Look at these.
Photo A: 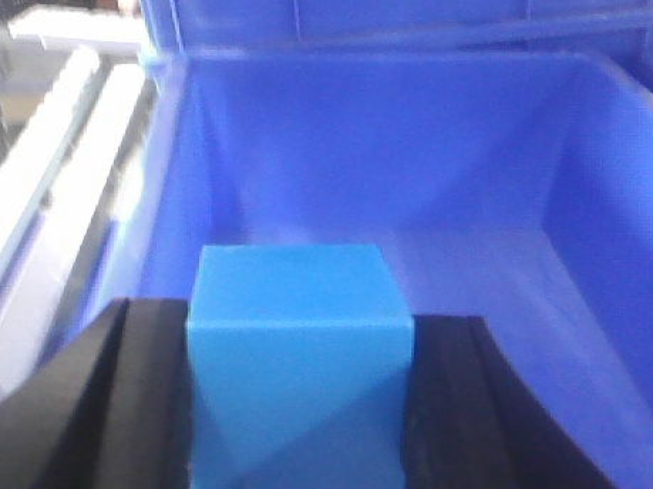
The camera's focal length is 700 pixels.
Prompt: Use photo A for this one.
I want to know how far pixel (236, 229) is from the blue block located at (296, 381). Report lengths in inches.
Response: 20.7 in.

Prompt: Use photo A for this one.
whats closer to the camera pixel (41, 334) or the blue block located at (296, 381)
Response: The blue block located at (296, 381).

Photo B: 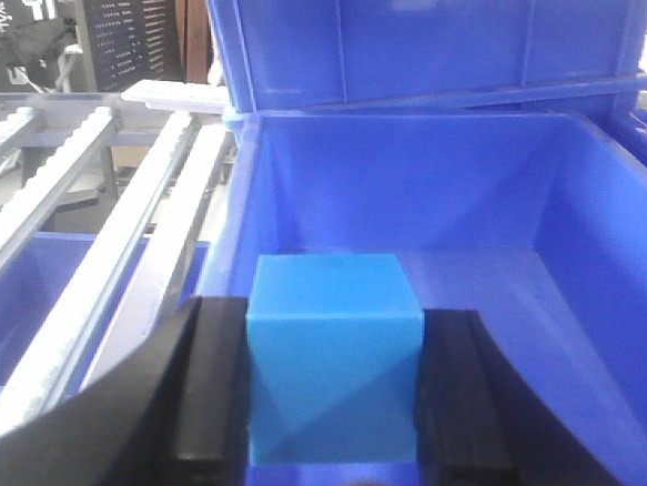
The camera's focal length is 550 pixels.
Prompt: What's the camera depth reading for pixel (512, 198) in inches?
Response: 24.2 in.

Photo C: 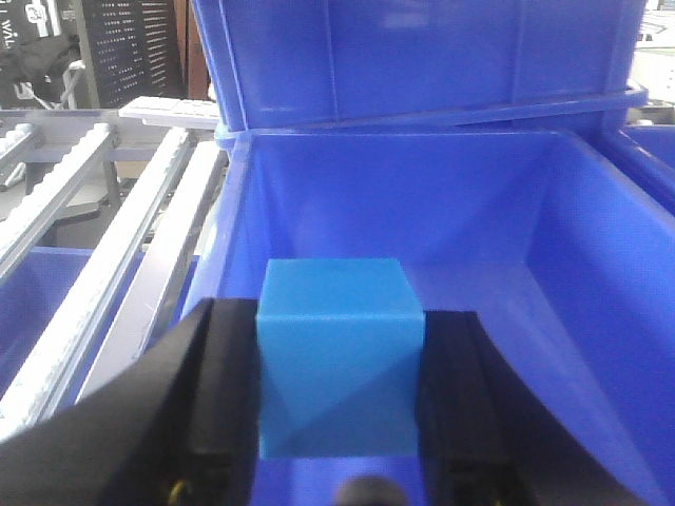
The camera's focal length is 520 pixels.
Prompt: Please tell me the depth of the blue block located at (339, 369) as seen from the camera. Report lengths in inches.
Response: 4.3 in.

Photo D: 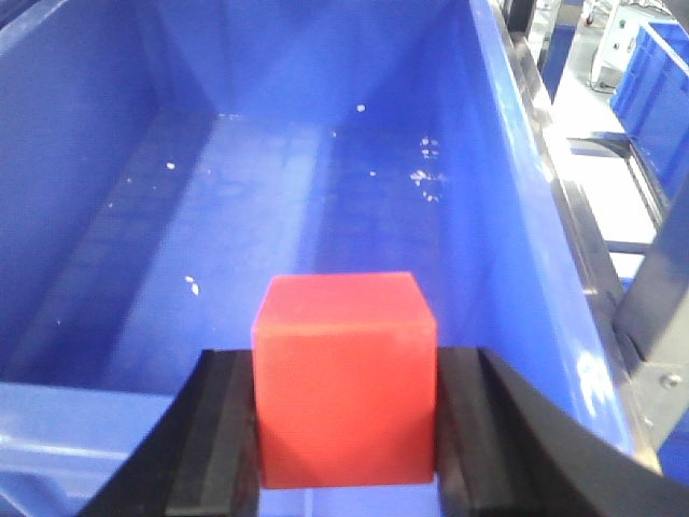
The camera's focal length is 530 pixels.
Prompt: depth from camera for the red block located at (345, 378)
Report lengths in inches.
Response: 3.9 in.

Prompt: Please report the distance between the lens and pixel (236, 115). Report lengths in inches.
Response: 24.0 in.

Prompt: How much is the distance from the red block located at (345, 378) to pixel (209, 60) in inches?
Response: 21.3 in.

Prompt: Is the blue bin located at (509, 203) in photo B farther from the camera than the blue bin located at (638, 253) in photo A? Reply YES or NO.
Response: YES.

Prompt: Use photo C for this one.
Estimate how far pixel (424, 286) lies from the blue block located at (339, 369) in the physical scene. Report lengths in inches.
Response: 19.5 in.

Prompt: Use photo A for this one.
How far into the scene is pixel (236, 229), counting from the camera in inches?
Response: 24.8 in.

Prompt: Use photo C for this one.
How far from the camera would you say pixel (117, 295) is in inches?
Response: 24.4 in.

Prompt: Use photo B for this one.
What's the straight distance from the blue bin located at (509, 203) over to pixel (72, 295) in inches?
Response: 19.1 in.

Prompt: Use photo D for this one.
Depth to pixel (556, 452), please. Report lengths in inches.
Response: 2.9 in.

